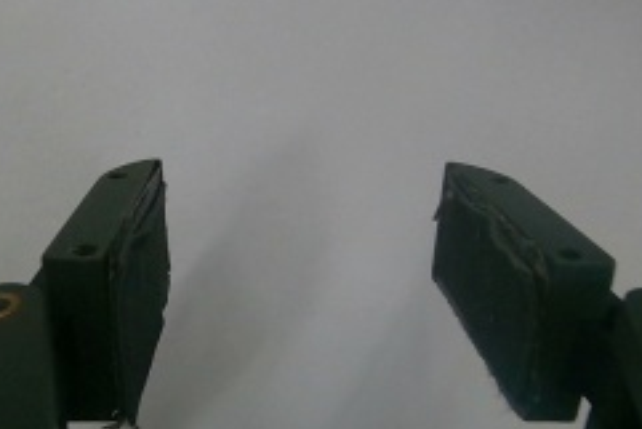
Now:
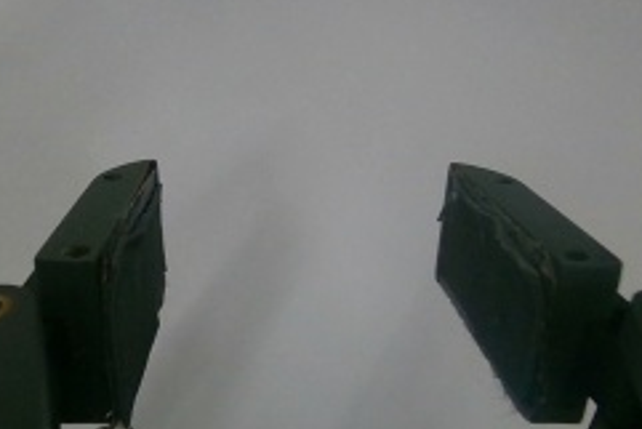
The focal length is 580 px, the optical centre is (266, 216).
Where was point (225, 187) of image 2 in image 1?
[235, 184]
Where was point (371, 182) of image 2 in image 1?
[386, 179]
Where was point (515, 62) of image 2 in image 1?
[537, 54]
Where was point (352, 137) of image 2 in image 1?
[367, 132]
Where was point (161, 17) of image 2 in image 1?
[171, 6]
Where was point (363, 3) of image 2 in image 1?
out of view
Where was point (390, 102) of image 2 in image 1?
[406, 96]
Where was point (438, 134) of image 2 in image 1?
[455, 130]
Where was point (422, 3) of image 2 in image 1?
out of view
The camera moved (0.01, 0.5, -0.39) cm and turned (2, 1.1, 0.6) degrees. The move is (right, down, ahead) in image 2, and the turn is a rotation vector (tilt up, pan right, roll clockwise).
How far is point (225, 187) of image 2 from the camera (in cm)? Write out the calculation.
Same point in image 1: (235, 184)
Lens distortion: small
Corrected for the turn = (235, 184) rotated by (-2, -1.1, -0.6) degrees = (224, 205)
Disparity in y = 205 − 187 = 18 px
Pixels from centre = 205 − 216 = -11 px
Depth = (focal length × move down − pixels from centre × move ahead) / disparity = (580 × 0.5 − (-11) × (-0.39)) / 18 = (290 − 4.29) / 18 = 285.71 / 18 = 15.9 cm
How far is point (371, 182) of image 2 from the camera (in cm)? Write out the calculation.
Same point in image 1: (386, 179)
Lens distortion: small
Corrected for the turn = (386, 179) rotated by (-2, -1.1, -0.6) degrees = (374, 198)
Disparity in y = 198 − 182 = 16 px
Pixels from centre = 198 − 216 = -18 px
Depth = (focal length × move down − pixels from centre × move ahead) / disparity = (580 × 0.5 − (-18) × (-0.39)) / 16 = (290 − 7.02) / 16 = 282.98 / 16 = 17.7 cm
